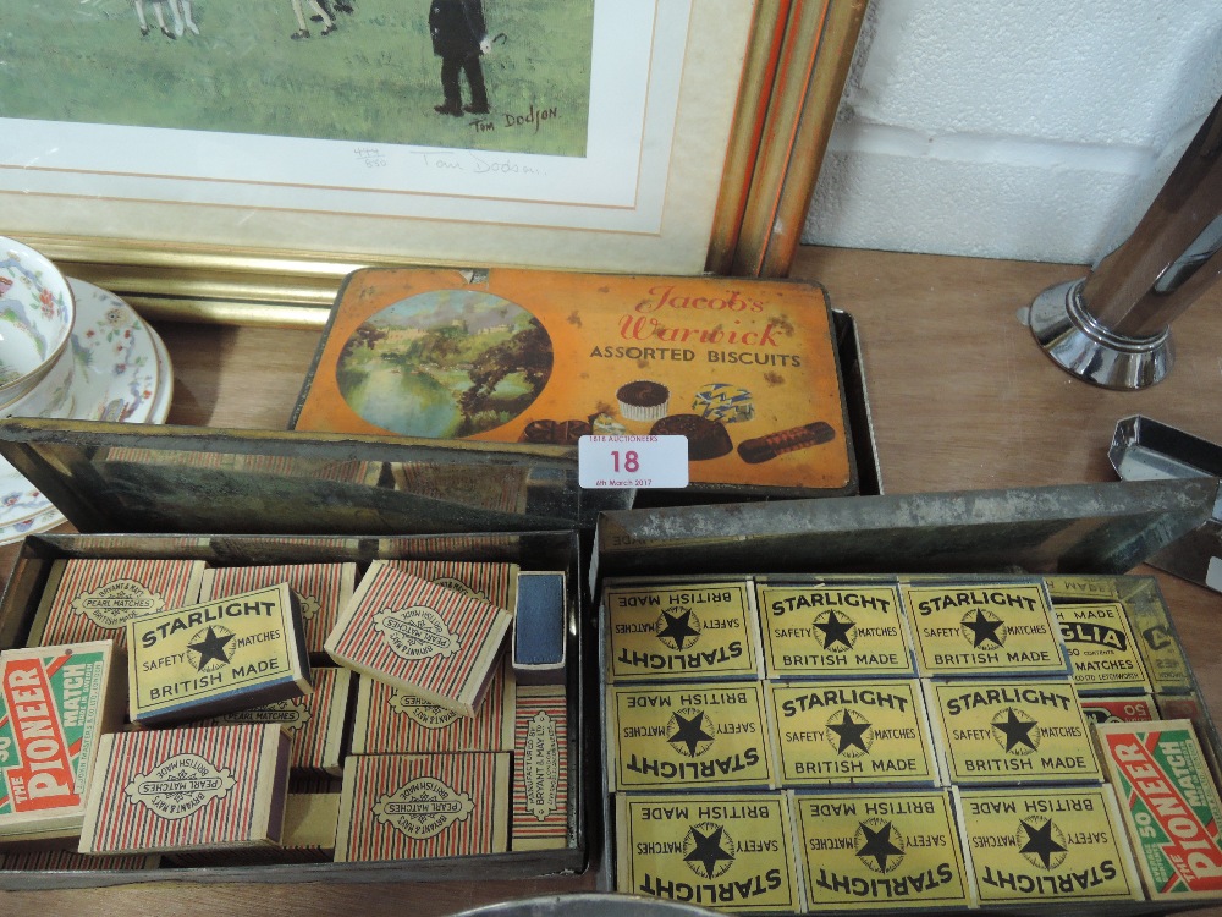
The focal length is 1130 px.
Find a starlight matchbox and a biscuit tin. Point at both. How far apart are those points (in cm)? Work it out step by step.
Starlight matchbox: at (218, 657), depth ≈ 35.5 cm
Biscuit tin: at (594, 366), depth ≈ 44.3 cm
Difference across the image ≈ 15.2 cm
Depth difference = 44.3 - 35.5 = 8.8 cm
Distance = √(difference across the image² + depth difference²) = √(15.2² + 8.8²) = 17.6 cm
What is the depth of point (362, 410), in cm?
42.8
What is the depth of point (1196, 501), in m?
0.36
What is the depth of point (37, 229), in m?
0.46
